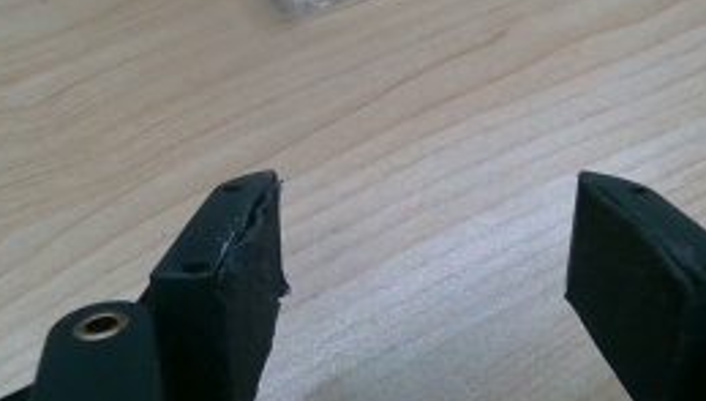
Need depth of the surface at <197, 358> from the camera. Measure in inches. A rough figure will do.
3
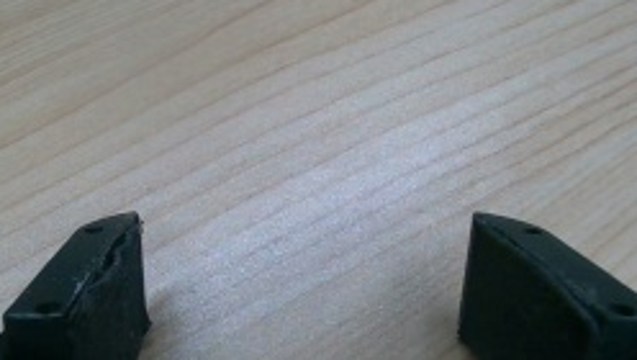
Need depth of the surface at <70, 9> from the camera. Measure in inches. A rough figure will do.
6
